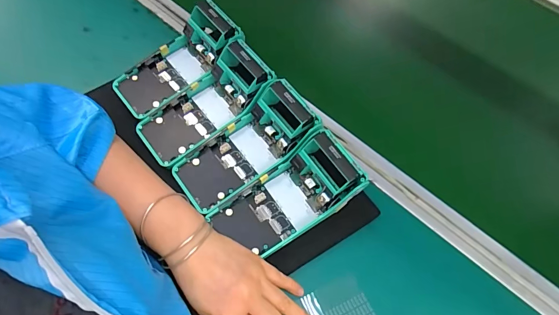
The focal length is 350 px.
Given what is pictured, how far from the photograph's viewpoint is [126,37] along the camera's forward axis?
54.1 centimetres

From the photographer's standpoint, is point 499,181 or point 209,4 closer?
point 209,4

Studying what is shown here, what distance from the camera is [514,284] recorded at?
41.4 centimetres

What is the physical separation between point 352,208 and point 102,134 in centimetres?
29.7

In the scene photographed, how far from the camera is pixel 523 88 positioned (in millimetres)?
585

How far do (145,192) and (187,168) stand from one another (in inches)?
3.18

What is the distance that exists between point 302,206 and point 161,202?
0.534 feet

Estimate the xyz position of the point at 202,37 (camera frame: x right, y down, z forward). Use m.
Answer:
(-0.106, -0.163, 0.475)

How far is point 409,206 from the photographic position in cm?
45.0

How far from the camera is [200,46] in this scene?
487mm

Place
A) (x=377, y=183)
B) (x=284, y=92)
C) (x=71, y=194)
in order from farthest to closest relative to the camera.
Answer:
(x=377, y=183) → (x=284, y=92) → (x=71, y=194)

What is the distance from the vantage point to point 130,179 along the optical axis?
1.146ft

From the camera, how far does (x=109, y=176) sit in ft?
1.133

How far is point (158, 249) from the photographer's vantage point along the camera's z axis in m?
0.329

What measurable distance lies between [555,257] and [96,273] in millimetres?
728

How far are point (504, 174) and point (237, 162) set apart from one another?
0.508m

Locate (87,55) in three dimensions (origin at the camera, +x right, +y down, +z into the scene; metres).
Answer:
(-0.290, -0.154, 0.513)

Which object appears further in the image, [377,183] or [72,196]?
[377,183]

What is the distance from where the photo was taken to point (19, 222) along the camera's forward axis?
0.166 metres

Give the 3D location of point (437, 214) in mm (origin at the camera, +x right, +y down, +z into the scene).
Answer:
(195, 71, 445)

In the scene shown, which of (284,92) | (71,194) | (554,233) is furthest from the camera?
(554,233)

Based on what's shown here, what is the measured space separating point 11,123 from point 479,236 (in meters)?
0.490
